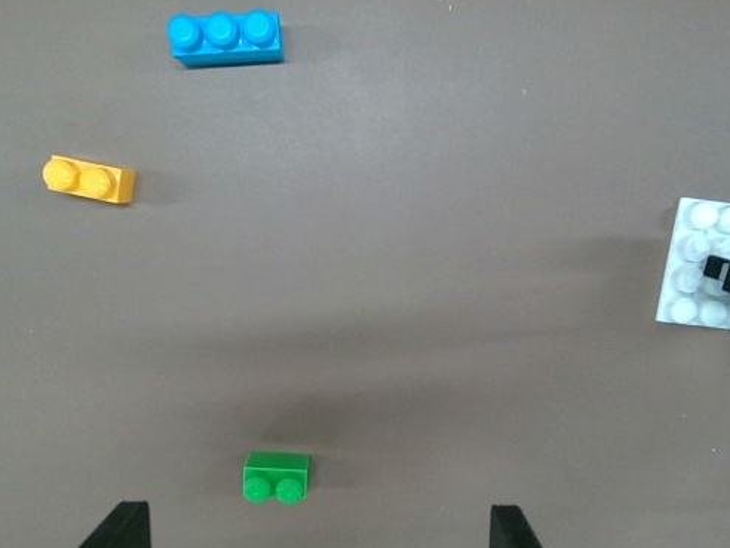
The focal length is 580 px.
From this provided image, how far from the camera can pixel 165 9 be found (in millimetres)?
536

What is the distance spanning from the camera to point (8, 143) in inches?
21.36

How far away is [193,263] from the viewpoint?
0.564 metres

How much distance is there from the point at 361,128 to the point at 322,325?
0.196 metres

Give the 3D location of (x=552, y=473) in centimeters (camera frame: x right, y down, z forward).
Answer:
(20.1, 21.4, 60.9)

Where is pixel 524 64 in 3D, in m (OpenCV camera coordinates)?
(0.152, -0.198, 0.555)

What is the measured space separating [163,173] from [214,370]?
0.657 feet

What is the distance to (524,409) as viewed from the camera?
0.598 metres

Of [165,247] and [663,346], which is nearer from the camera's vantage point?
[165,247]

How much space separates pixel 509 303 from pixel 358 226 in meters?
0.172

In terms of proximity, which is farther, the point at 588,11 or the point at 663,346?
the point at 663,346

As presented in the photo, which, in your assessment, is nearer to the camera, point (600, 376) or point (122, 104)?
point (122, 104)

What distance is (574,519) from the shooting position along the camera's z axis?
61.6 cm

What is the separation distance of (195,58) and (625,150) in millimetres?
417

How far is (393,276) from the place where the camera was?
57.5 cm

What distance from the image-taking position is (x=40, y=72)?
0.537 meters

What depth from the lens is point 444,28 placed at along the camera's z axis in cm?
54.8

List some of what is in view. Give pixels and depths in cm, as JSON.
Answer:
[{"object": "green brick", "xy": [278, 477], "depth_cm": 55.3}, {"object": "yellow block", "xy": [89, 178], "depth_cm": 50.6}]
